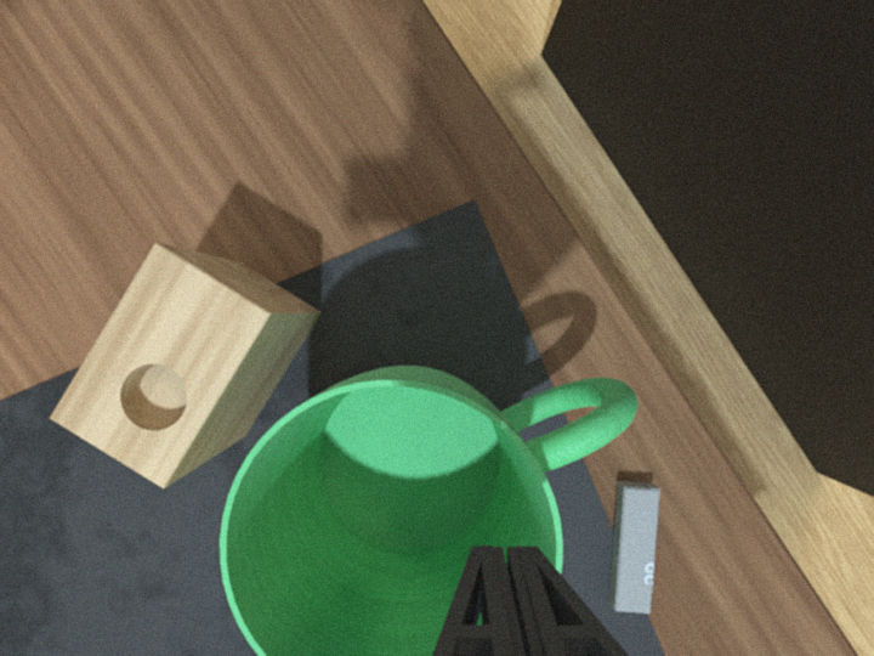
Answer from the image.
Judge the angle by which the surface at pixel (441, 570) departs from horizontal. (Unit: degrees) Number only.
84
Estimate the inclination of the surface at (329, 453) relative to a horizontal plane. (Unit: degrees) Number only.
0
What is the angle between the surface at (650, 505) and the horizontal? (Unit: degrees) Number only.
0
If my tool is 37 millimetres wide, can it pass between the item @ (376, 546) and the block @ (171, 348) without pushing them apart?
no
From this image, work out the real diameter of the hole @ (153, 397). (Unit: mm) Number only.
20
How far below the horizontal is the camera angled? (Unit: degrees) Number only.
88
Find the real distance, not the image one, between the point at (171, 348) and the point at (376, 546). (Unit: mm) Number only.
118
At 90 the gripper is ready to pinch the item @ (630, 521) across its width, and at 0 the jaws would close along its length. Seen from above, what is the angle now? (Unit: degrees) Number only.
86
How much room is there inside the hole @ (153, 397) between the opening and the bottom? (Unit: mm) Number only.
11
